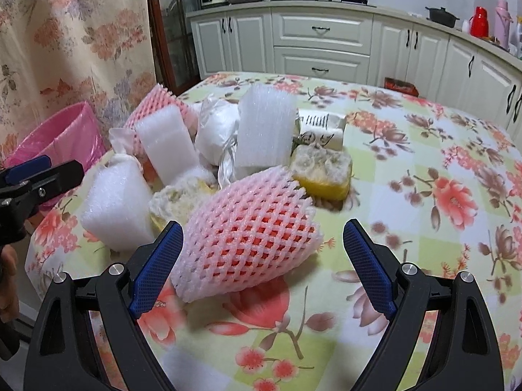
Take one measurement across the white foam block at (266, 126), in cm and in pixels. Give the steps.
Physical span ≈ 5.6 cm
Opposite edges: (239, 125), (293, 128)
Apparent span = √((293 − 239)² + (128 − 125)²) = 54 px
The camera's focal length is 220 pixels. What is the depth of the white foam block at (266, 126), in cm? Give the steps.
Distance from the camera = focal length × physical span / apparent span = 220 × 5.6 / 54 = 22.8 cm
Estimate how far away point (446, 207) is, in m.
0.190
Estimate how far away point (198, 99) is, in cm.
43.8
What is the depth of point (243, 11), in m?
1.438
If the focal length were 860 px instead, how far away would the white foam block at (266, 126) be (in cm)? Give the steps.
Distance from the camera = focal length × physical span / apparent span = 860 × 5.6 / 54 = 89.2 cm
